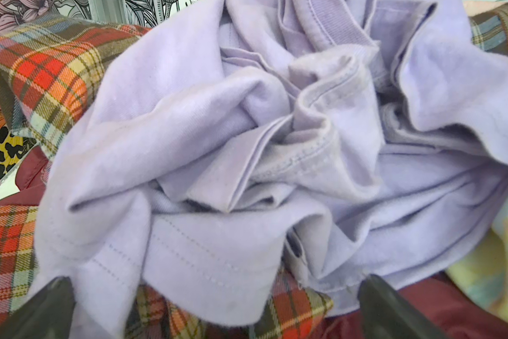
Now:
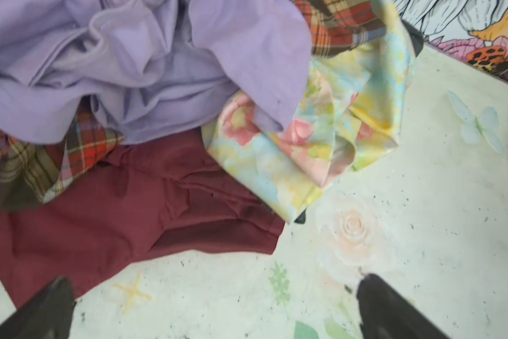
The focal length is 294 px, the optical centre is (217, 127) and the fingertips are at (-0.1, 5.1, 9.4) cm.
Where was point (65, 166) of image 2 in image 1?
out of view
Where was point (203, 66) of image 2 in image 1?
[416, 166]
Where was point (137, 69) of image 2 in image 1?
[365, 166]
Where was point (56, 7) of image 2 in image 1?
[235, 108]
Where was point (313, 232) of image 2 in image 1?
out of view
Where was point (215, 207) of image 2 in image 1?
out of view
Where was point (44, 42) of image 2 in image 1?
[227, 152]
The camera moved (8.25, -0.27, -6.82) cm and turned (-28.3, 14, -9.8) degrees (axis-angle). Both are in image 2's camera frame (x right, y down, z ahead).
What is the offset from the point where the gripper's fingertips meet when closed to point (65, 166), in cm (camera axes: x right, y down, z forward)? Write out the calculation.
Same point in image 1: out of view, so can't triangulate
Depth ≈ 21.2 cm
Right of the camera ≈ -11.0 cm
Down from the camera ≈ 2.6 cm
Offset = (right, down, depth) − fingertips = (-11.0, 2.6, 21.2) − (-0.1, 5.1, 9.4) = (-10.9, -2.5, 11.8) cm
Between the fingers? no
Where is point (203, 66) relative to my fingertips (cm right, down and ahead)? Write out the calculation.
Same point in image 1: (416, 166)
Lens distortion: small
Corrected for the turn = (416, 166) rotated by (28.3, -14, 9.8) degrees = (332, 46)
Shift in x = 332 − 203 = 129 px
Pixels from centre = 332 − 217 = 115 px
Depth = (focal length × move right − pixels from centre × move ahead) ÷ shift = (294 × 8.25 − 115 × (-6.82)) ÷ 129 = (2425.5 − (-784.3)) ÷ 129 = 3209.8 ÷ 129 = 24.9 cm
Right of the camera ≈ -1.2 cm
Down from the camera ≈ -4.8 cm
Offset = (right, down, depth) − fingertips = (-1.2, -4.8, 24.9) − (-0.1, 5.1, 9.4) = (-1.1, -9.9, 15.5) cm
Between the fingers? no
